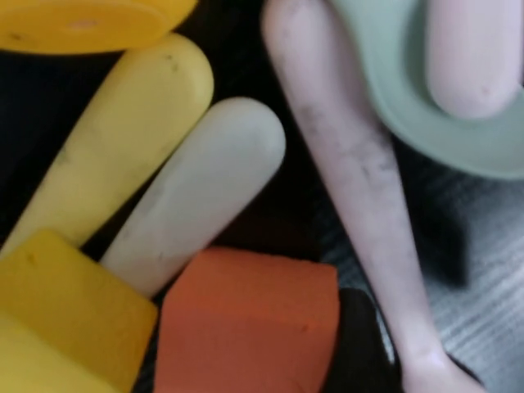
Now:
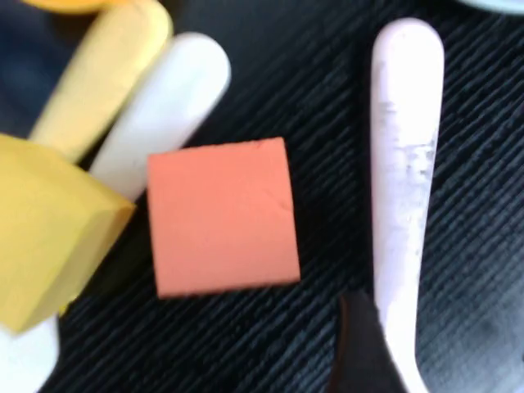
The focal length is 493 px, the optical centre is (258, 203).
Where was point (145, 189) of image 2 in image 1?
[167, 285]
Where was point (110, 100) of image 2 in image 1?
[131, 177]
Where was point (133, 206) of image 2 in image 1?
[155, 309]
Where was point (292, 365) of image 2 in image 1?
out of view
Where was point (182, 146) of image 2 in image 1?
[217, 236]
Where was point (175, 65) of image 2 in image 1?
[218, 142]
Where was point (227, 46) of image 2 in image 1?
[281, 107]
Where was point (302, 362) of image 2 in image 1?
out of view
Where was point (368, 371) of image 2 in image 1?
on the gripper
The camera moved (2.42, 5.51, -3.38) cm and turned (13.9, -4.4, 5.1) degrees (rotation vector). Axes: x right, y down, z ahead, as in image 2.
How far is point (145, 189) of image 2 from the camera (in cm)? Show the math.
Match in image 1: (167, 285)
Lens distortion: small
With the camera's turn undone = (167, 285) rotated by (-13.9, 4.4, -5.1) degrees = (214, 421)
Disparity in y = 421 - 189 = 232 px
Pixels from centre = 421 - 203 = 218 px
Depth = (focal length * move down - pixels from centre * move ahead) / disparity = (493 * 5.51 - 218 * (-3.38)) / 232 = (2716.43 - (-736.84)) / 232 = 3453.27 / 232 = 14.9 cm
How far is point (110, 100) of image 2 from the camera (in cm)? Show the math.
Match in image 1: (131, 177)
Lens distortion: small
With the camera's turn undone = (131, 177) rotated by (-13.9, 4.4, -5.1) degrees = (172, 307)
Disparity in y = 307 - 100 = 207 px
Pixels from centre = 307 - 203 = 104 px
Depth = (focal length * move down - pixels from centre * move ahead) / disparity = (493 * 5.51 - 104 * (-3.38)) / 207 = (2716.43 - (-351.52)) / 207 = 3067.95 / 207 = 14.8 cm
